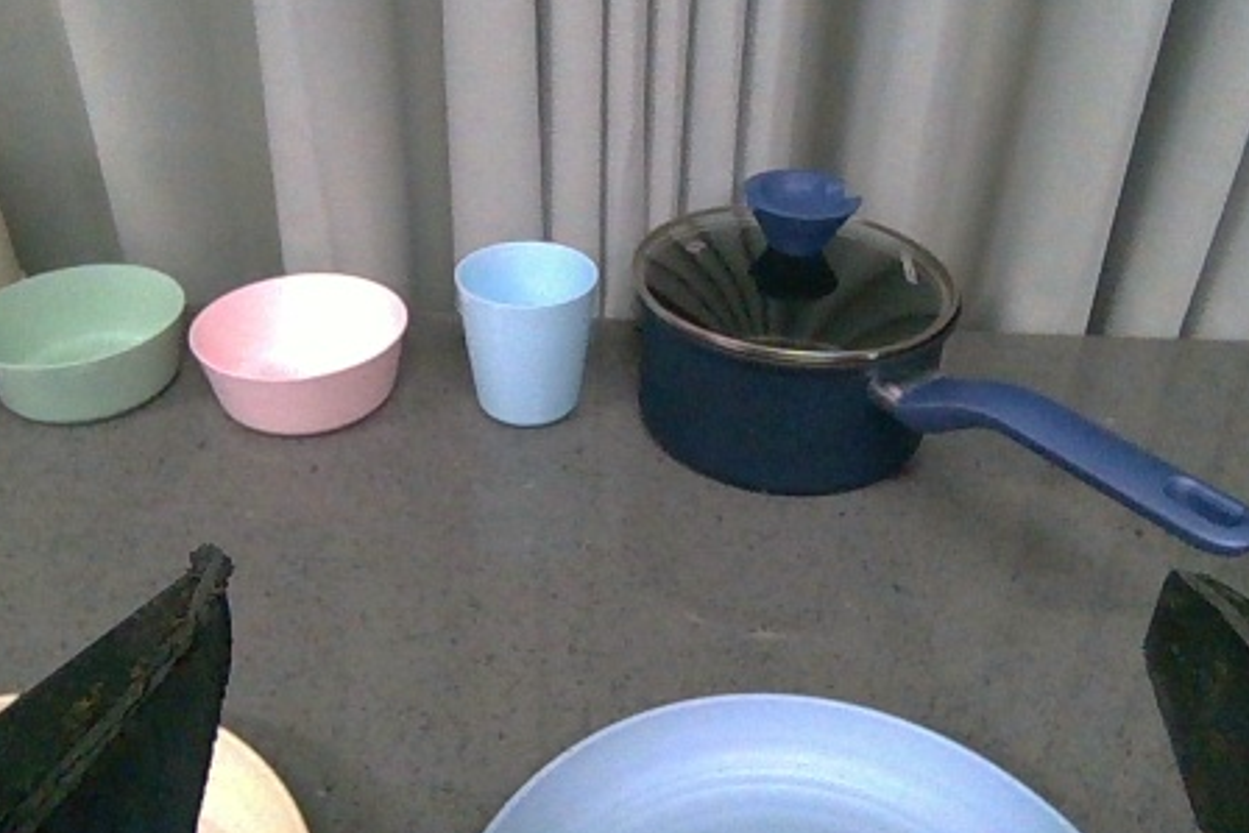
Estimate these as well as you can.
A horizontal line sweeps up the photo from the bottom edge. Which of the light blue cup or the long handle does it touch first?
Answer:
the long handle
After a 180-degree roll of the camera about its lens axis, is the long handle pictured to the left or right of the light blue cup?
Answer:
left
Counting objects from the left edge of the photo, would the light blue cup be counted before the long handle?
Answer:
yes
